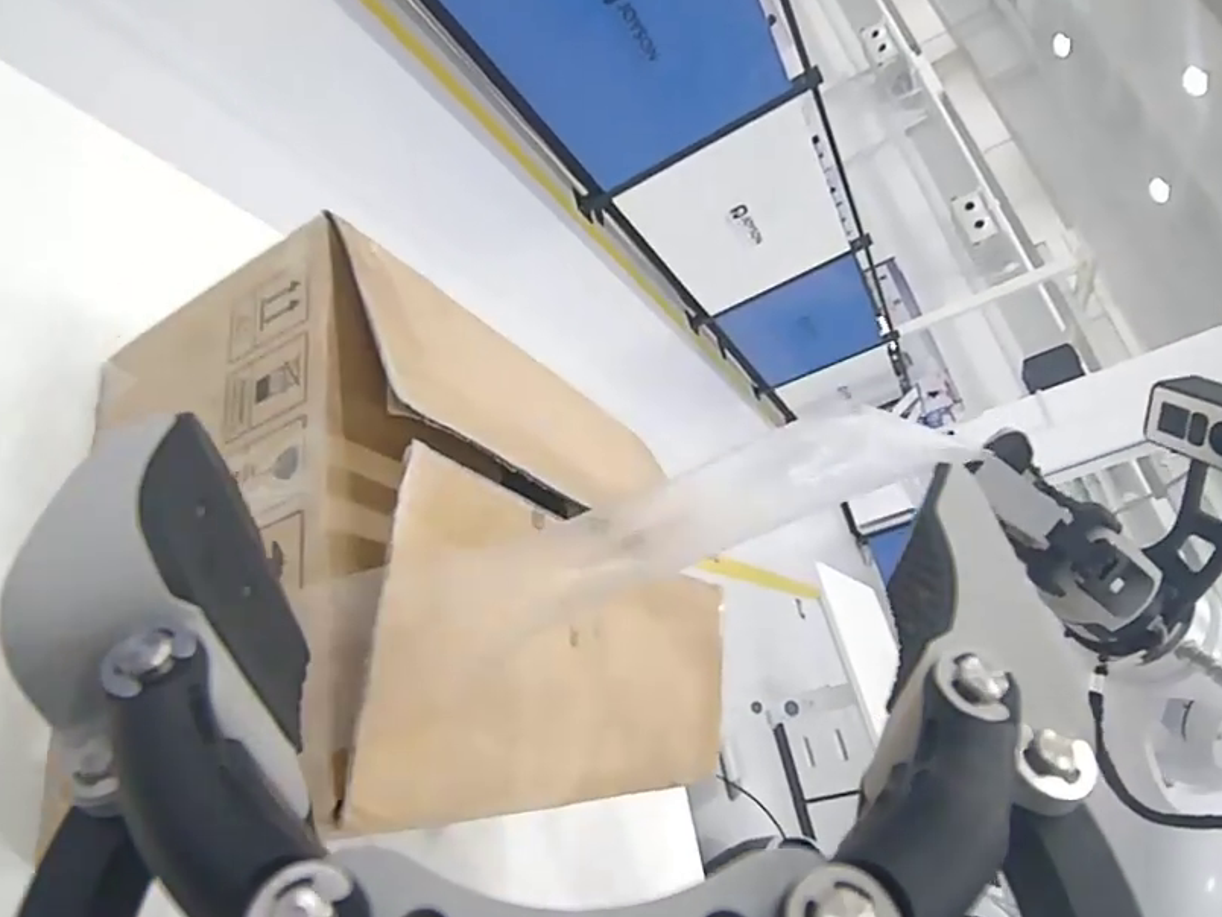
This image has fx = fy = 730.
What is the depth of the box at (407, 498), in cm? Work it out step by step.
Physical size ≈ 27.1 cm
Endpoints: (272, 250), (573, 801)
Size in the image = √((573 − 272)² + (801 − 250)²) = 628 px
Distance from the camera = focal length × physical size ÷ size in the image = 730 × 27.1 ÷ 628 = 31.5 cm
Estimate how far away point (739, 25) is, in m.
2.574
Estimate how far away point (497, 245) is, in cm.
234.2
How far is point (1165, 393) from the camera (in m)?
0.368
